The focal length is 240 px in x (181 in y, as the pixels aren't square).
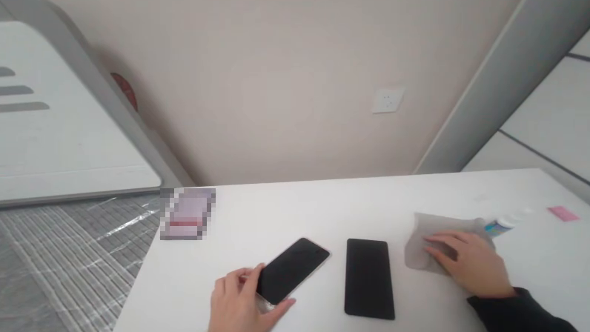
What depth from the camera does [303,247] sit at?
0.40 meters

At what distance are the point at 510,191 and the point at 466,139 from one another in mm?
369

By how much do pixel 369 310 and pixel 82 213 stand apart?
90.5 cm

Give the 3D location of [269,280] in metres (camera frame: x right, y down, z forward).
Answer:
(-0.042, 0.253, 0.356)

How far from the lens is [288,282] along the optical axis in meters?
0.35

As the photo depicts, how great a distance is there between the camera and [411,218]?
1.492 ft

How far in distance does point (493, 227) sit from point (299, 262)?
349mm

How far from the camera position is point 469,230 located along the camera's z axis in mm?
415

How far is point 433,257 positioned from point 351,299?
176mm

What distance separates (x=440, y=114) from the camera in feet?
2.86

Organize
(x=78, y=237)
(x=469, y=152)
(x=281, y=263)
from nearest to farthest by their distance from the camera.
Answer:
(x=281, y=263), (x=78, y=237), (x=469, y=152)

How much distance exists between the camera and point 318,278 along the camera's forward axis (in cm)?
34.8

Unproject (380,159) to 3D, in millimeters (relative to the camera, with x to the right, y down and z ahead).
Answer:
(345, -30, 968)

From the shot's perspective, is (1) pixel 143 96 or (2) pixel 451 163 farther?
(2) pixel 451 163

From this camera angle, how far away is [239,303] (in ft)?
0.94

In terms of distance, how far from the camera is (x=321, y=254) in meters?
0.39

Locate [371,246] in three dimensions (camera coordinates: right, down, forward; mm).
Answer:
(137, 191, 390)

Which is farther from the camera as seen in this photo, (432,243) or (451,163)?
(451,163)

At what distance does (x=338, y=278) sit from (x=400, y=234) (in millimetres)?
164

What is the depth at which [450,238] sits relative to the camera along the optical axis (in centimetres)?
36.8

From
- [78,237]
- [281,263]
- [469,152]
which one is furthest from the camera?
[469,152]

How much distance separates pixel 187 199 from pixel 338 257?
0.38 meters
